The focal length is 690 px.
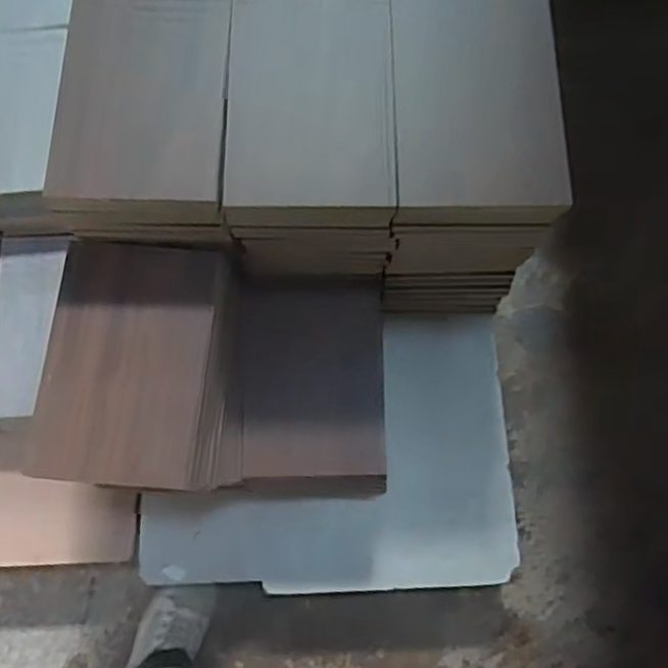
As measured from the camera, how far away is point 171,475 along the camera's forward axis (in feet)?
2.871

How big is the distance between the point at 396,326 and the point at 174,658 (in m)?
0.632

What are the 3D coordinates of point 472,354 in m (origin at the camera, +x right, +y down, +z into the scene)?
(0.239, 0.036, 1.197)

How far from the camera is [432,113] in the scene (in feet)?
2.796

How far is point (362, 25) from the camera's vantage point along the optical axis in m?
0.890

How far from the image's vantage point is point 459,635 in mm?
1186

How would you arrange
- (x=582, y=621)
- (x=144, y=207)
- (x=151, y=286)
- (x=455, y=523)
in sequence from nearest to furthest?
(x=144, y=207), (x=151, y=286), (x=455, y=523), (x=582, y=621)

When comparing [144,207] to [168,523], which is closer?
[144,207]

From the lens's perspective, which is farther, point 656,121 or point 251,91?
point 656,121

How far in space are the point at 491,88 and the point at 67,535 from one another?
916 mm

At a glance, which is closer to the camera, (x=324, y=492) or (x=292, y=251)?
(x=292, y=251)

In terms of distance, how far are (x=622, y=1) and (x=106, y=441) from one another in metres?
1.124

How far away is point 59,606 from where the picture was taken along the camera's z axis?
1.220 meters

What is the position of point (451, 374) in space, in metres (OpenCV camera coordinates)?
(0.201, 0.069, 1.176)

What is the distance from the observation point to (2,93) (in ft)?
3.710

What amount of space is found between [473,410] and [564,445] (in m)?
0.244

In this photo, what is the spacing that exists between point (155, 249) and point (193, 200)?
12.2 centimetres

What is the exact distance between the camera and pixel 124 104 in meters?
0.821

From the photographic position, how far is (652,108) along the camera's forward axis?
49.10 inches

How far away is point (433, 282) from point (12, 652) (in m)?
0.951

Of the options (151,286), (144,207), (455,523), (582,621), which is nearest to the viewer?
(144,207)

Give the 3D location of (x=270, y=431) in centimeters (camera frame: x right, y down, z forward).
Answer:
(-9.2, 14.0, 99.4)

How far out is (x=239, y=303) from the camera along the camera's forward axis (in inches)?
39.48
